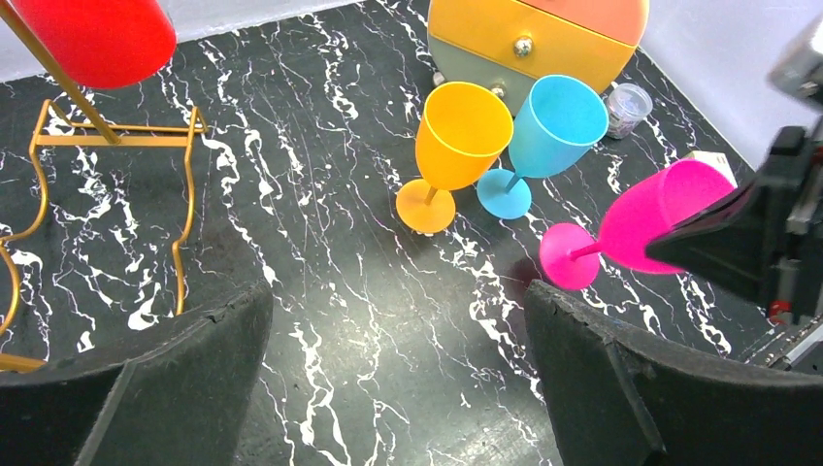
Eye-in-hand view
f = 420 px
Does the yellow goblet near 467,125 fit in 10 cm of space side to side?
1. No
2. Yes
2
what depth is the pink disc near 573,274 at
1. 30.3 cm
2. 45.2 cm
2
Camera-to-yellow goblet near 467,125 range?
1. 42.5 cm
2. 29.8 cm
1
